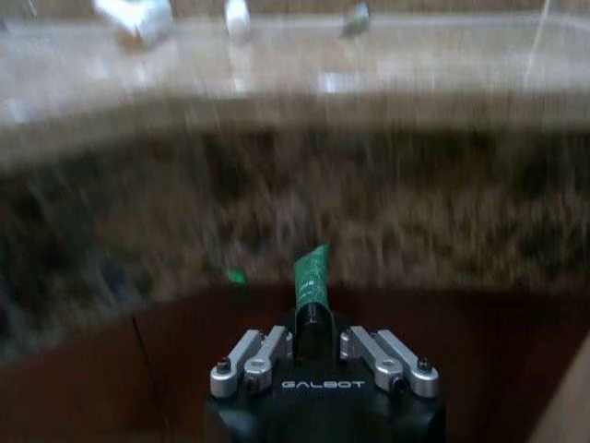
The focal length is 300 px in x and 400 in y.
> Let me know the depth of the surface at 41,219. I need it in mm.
about 300 millimetres
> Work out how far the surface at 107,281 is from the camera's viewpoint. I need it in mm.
about 363 millimetres
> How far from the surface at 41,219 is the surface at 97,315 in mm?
about 117 millimetres
